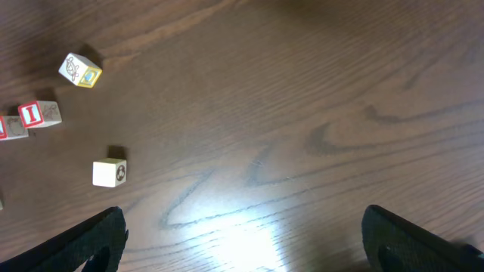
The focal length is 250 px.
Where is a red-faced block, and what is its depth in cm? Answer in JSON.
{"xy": [39, 112], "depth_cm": 31.2}
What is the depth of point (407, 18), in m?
0.289
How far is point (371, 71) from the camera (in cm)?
29.8
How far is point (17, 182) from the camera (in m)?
0.358
